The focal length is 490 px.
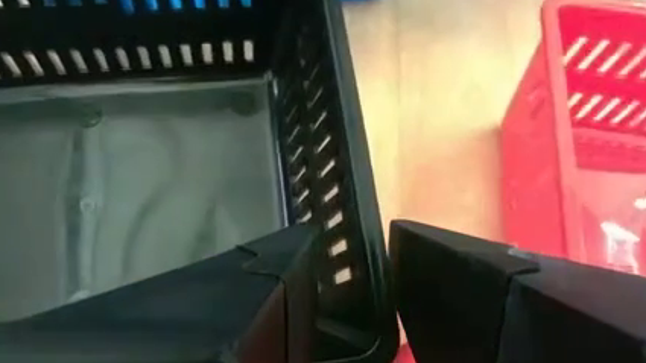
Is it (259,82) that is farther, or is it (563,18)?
(259,82)

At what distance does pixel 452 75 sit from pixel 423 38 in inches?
0.86

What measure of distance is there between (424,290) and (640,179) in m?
0.17

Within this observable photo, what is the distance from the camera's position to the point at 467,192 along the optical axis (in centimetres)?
19.5

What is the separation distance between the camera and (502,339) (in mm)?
64

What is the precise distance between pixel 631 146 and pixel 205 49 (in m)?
0.18

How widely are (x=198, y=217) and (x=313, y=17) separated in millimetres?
76

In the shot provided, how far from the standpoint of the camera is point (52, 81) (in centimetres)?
16.5

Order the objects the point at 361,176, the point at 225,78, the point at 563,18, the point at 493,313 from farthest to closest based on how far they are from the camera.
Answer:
1. the point at 225,78
2. the point at 563,18
3. the point at 361,176
4. the point at 493,313

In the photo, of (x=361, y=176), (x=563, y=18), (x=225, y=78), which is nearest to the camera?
(x=361, y=176)

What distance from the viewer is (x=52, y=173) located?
0.16 metres

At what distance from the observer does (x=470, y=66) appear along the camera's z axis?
0.22 metres

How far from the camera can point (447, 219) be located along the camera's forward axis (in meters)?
0.19

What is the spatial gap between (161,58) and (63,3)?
0.117ft

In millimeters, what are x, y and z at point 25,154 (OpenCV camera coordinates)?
(-100, -9, 160)

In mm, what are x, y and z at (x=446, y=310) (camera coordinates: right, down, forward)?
(19, 20, 79)

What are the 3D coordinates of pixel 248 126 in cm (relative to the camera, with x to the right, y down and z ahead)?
(-2.7, -2.0, 17.4)

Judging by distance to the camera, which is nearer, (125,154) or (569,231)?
(569,231)

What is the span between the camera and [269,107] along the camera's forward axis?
0.579ft

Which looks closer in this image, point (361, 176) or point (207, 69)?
point (361, 176)

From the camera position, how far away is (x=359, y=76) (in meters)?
0.21

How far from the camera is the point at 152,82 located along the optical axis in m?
0.17

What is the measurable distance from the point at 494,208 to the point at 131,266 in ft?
0.44
